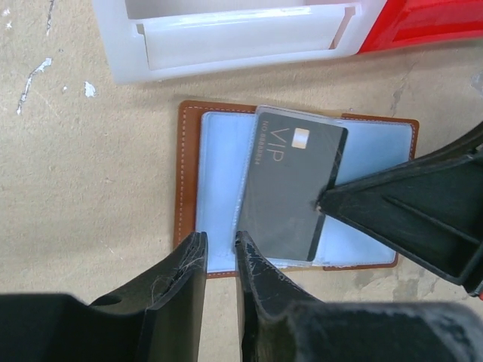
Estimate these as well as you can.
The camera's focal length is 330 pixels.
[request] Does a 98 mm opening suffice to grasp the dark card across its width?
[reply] Yes.
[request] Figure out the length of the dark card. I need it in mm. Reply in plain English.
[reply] Approximately 90 mm.
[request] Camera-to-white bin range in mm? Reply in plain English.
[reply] Somewhere near 127 mm.
